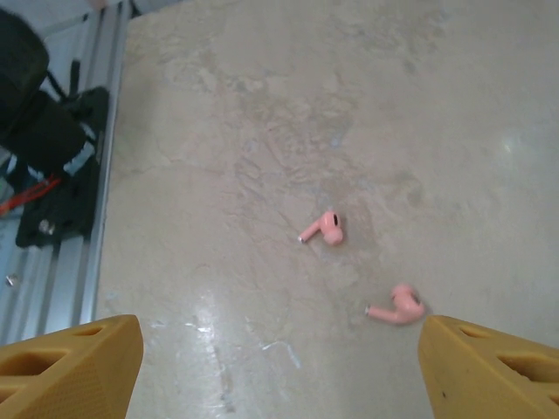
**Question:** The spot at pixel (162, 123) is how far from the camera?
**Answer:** 35.6 cm

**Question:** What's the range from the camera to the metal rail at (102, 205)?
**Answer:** 31.5 cm

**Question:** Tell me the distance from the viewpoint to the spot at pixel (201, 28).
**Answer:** 43.4 cm

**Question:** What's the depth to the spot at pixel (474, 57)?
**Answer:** 30.1 cm

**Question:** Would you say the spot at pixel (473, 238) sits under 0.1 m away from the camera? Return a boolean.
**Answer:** false

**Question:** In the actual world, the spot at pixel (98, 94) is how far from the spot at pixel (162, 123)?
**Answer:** 10.3 cm

